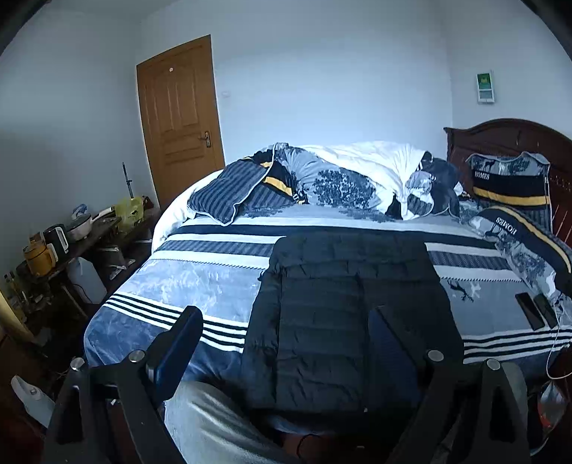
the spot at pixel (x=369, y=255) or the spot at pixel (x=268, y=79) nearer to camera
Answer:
The spot at pixel (x=369, y=255).
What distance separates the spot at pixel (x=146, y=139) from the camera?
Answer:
It's 7.3 feet away.
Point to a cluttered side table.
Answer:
(x=97, y=234)
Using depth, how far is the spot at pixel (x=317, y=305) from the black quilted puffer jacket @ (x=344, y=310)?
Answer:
roughly 0.2 feet
